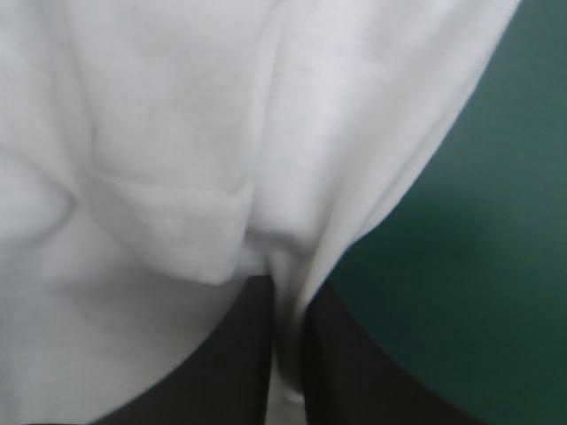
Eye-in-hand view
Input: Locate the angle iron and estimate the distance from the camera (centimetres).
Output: No angle iron in view, so I can't say.
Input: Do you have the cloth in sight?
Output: Yes
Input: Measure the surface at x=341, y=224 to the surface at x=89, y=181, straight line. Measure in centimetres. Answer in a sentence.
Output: I get 6cm.
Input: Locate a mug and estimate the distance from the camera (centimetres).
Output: I don't see the mug anywhere in the frame.
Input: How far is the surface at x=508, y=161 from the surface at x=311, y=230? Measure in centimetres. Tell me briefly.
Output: Roughly 5cm in a straight line.
